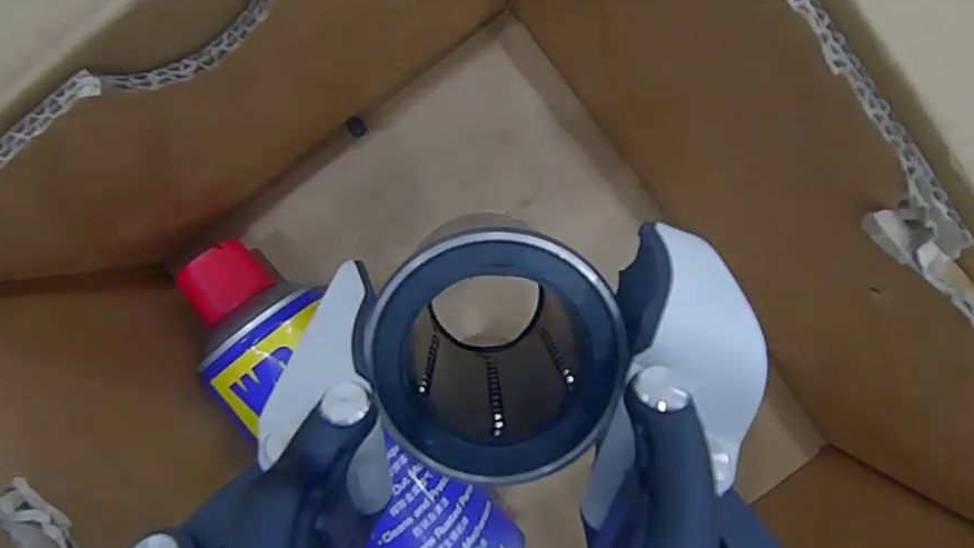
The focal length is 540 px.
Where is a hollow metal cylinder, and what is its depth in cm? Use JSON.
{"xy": [494, 465], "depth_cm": 10.7}
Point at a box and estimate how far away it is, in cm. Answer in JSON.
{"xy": [704, 93], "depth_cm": 17.6}
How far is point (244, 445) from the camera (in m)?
0.225
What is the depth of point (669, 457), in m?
0.073
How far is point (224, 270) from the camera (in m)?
0.223
